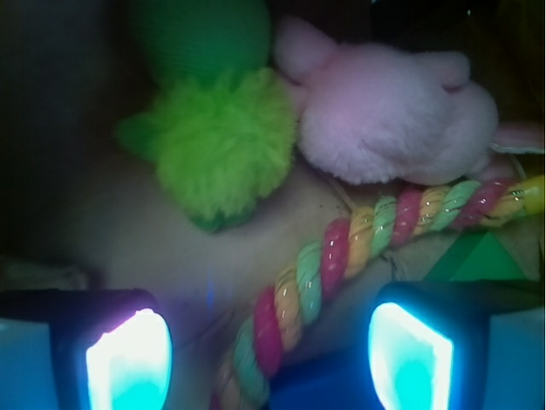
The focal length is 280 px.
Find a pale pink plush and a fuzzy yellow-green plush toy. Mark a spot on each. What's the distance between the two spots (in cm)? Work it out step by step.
Pale pink plush: pixel (388, 115), depth ≈ 7.0 cm
Fuzzy yellow-green plush toy: pixel (217, 140), depth ≈ 6.7 cm
Difference in the image plane ≈ 4.3 cm
Depth difference = 7.0 - 6.7 = 0.3 cm
Distance = sqrt(difference in the image plane^2 + depth difference^2) = sqrt(4.3^2 + 0.3^2) = 4.3 cm
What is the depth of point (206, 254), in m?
0.104
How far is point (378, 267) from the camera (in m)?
0.109
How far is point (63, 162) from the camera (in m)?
0.094
